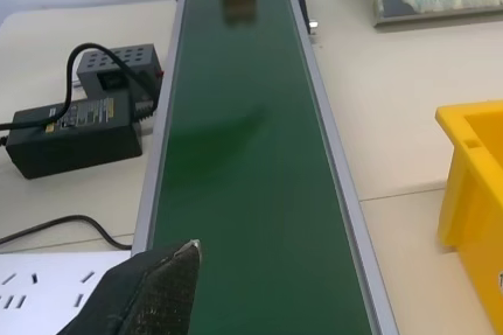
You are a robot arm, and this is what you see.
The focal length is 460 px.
Question: Advising a photographer using on-camera flash on two matching objects: which risks being overexposed, the power adapter or the white power strip? Return JSON.
Answer: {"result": "the white power strip"}

Question: Measuring in pixels up from the bottom edge of the photo, is the power adapter at a lesser height than the white power strip? Return JSON.
Answer: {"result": "no"}

Question: Would a gripper entering from the right border of the photo reach the power adapter sooner than one entering from the left border? Return JSON.
Answer: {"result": "no"}

